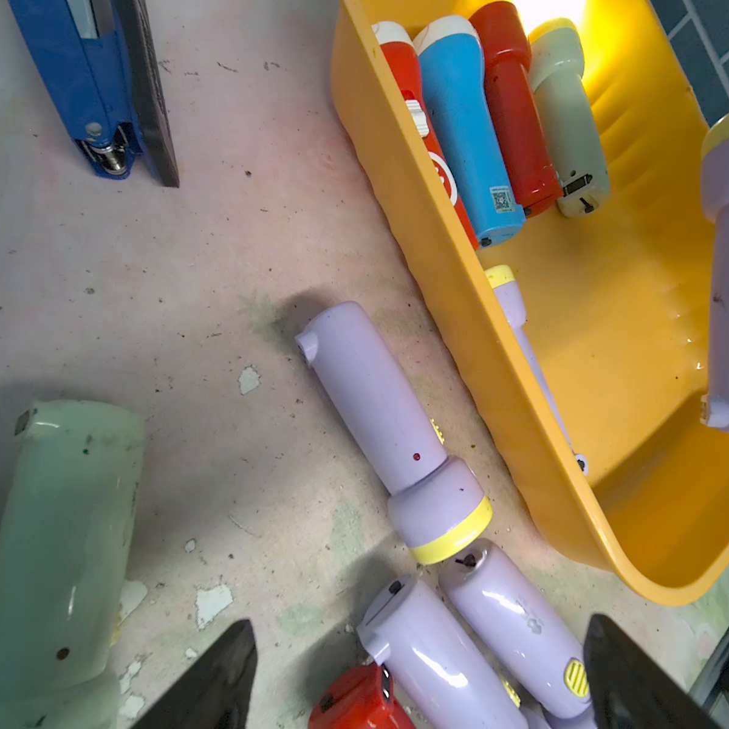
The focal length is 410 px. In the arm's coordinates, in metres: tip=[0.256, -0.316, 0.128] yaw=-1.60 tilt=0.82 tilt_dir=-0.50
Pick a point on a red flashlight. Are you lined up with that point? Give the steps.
Red flashlight: at (524, 150)
Spot straight below the gripper: (315, 559)
Error right in the picture ≈ 0.104 m
Error up in the picture ≈ 0.218 m
Picture right, in the arm's axes = (cos(yaw), sin(yaw)) = (cos(-1.60), sin(-1.60)) = (-0.029, -1.000)
Picture up, in the arm's axes = (-sin(yaw), cos(yaw)) = (1.000, -0.029)
Move = error right · picture right + error up · picture up = 0.104 · (-0.029, -1.000) + 0.218 · (1.000, -0.029) = (0.215, -0.110) m
Goal = tip + move = (0.256, -0.316) + (0.215, -0.110) = (0.471, -0.426) m
Length of the move = √(0.215² + (-0.110)²) = 0.242 m
Lined up (within 0.02 m)? 0.242 ≥ 0.02, so no
